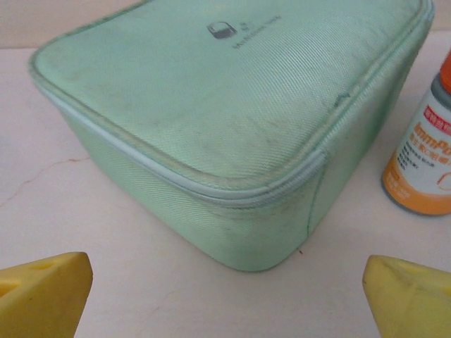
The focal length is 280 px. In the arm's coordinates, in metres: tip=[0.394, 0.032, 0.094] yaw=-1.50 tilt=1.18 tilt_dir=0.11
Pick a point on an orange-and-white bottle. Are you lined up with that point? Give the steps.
Orange-and-white bottle: pixel (423, 162)
Going straight down, the gripper lands at: (239, 324)
Gap right in the picture ≈ 0.114 m
Gap up in the picture ≈ 0.076 m
Picture right, in the arm's axes = (cos(yaw), sin(yaw)) = (cos(-1.50), sin(-1.50)) = (0.071, -0.997)
Picture up, in the arm's axes = (-sin(yaw), cos(yaw)) = (0.997, 0.071)
Move = gap right * picture right + gap up * picture up = 0.114 * (0.071, -0.997) + 0.076 * (0.997, 0.071) = (0.084, -0.108) m
New position = tip + move = (0.394, 0.032) + (0.084, -0.108) = (0.478, -0.076) m
Length of the move = sqrt(0.084^2 + (-0.108)^2) = 0.137 m
Lined up (within 0.02 m)? 0.137 >= 0.02, so no
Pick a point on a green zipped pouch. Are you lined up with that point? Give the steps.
Green zipped pouch: pixel (232, 120)
Going straight down, the gripper lands at: (239, 324)
Gap right in the picture ≈ 0.003 m
Gap up in the picture ≈ 0.069 m
Picture right, in the arm's axes = (cos(yaw), sin(yaw)) = (cos(-1.50), sin(-1.50)) = (0.071, -0.997)
Picture up, in the arm's axes = (-sin(yaw), cos(yaw)) = (0.997, 0.071)
Move = gap right * picture right + gap up * picture up = 0.003 * (0.071, -0.997) + 0.069 * (0.997, 0.071) = (0.069, 0.002) m
New position = tip + move = (0.394, 0.032) + (0.069, 0.002) = (0.463, 0.034) m
Length of the move = sqrt(0.069^2 + 0.002^2) = 0.069 m
Lined up (within 0.02 m)? 0.069 >= 0.02, so no
